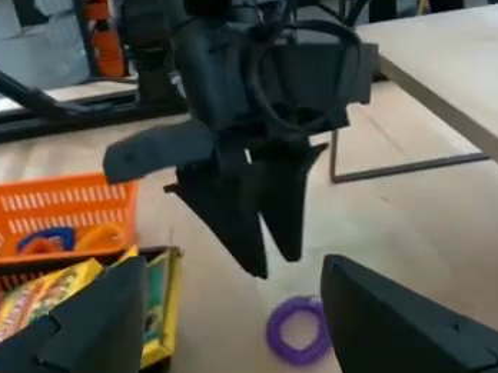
### by how far is the purple coil above or below the gripper axis in the wrist cam image
[a] up: 13.3 cm [b] down: 13.3 cm
[b]

### So is the orange tray at (12, 209) left of the fingers, or right of them?
[a] right [b] left
[b]

### What advance is still needed to bring the fingertips level with the orange tray at (12, 209)?
[a] 30.5 cm [b] 111.4 cm [c] 212.7 cm [d] 58.3 cm
[a]

